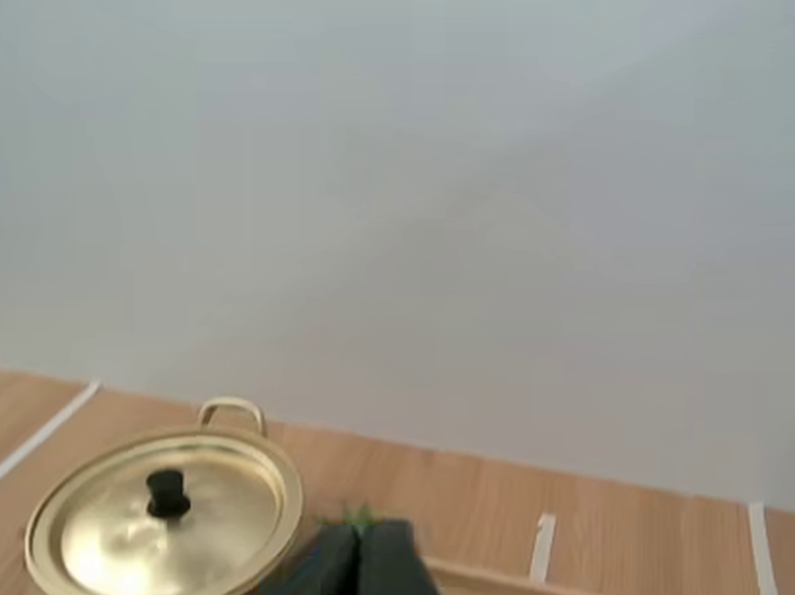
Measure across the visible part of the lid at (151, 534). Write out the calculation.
True size ~ 16.7 cm
Endpoints: (43, 588), (292, 465)
Size in pixels = sqrt((292 - 43)**2 + (588 - 465)**2) = 278 px
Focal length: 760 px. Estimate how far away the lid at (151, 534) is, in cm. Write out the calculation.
Depth = focal length * true size / size in pixels = 760 * 16.7 / 278 = 45.7 cm
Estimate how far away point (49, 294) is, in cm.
68.7
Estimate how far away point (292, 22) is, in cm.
51.4
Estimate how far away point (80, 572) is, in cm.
44.4
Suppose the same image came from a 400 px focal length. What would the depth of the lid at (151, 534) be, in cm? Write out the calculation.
Depth = focal length * true size / size in pixels = 400 * 16.7 / 278 = 24.0 cm
